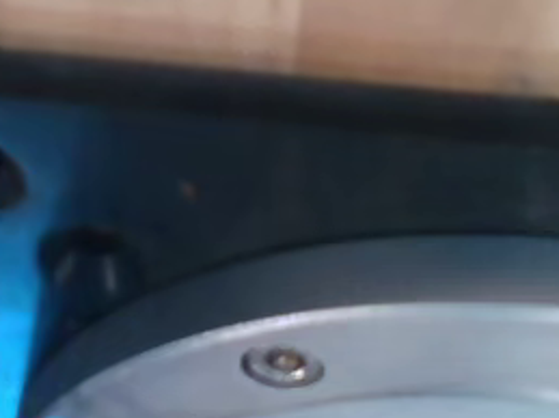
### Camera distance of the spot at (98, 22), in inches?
Roughly 4.6in.

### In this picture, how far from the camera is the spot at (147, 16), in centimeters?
Roughly 11.6cm.

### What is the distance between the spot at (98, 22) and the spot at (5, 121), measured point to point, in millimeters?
13mm or so.

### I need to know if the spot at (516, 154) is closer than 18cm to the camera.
Yep

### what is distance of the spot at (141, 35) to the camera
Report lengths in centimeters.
Roughly 11.8cm.

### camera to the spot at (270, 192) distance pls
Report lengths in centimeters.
About 12.6cm from the camera.

